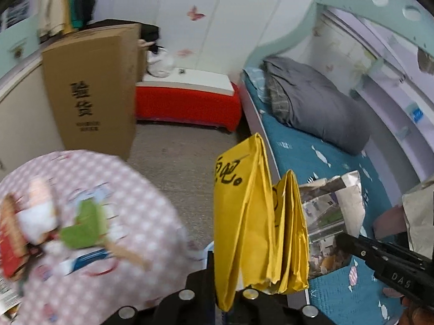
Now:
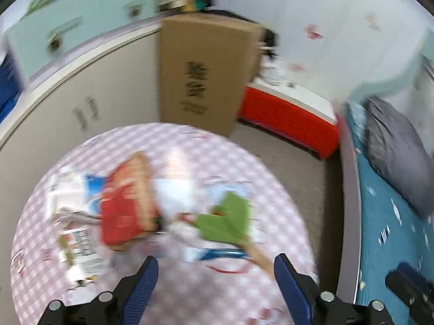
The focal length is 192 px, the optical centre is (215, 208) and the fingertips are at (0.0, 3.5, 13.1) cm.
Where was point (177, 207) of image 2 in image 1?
[40, 229]
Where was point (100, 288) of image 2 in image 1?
[23, 317]
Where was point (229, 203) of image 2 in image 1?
[83, 210]
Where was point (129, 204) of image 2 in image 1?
[8, 240]
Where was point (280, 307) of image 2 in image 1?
[163, 295]
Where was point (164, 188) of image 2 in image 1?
[26, 217]
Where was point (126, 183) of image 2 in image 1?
[4, 223]
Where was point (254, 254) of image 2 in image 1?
[114, 250]
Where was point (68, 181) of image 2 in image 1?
out of view
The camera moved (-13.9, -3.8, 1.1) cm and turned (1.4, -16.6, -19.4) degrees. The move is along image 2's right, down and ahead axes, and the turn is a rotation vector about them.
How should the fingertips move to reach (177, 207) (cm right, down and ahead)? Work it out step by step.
In image 1: (40, 229)
Lens distortion: too large to triangulate
Depth: about 24.2 cm
Right of the camera = (x - centre x) * depth / focal length = (177 - 215) * 24.2 / 192 = -4.8 cm
Down from the camera = (y - centre y) * depth / focal length = (207 - 208) * 24.2 / 192 = -0.1 cm
Offset = (right, down, depth) - fingertips = (-4.8, -0.1, 24.2) - (0.0, 3.5, 13.1) = (-4.8, -3.6, 11.1) cm
Between the fingers? no
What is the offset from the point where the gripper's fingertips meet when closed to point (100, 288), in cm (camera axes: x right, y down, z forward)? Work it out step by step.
In image 1: (23, 317)
Lens distortion: too large to triangulate
Depth: about 22.8 cm
Right of the camera: about -16.9 cm
Down from the camera: about 11.8 cm
Offset = (right, down, depth) - fingertips = (-16.9, 11.8, 22.8) - (0.0, 3.5, 13.1) = (-16.9, 8.3, 9.7) cm
Between the fingers? no
